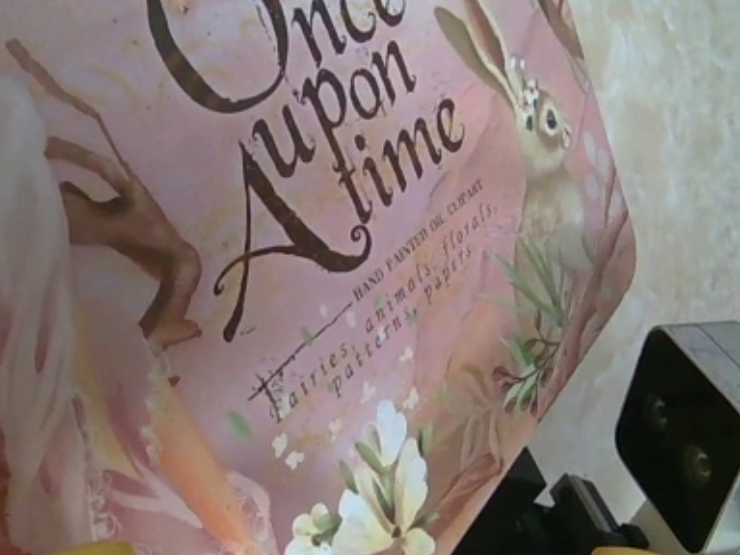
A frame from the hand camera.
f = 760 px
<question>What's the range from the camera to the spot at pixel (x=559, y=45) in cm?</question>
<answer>19.0 cm</answer>
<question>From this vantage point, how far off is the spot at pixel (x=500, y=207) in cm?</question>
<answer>16.9 cm</answer>
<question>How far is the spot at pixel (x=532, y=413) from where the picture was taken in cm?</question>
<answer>17.4 cm</answer>
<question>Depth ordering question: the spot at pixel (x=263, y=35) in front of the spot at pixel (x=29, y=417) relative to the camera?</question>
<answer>No</answer>
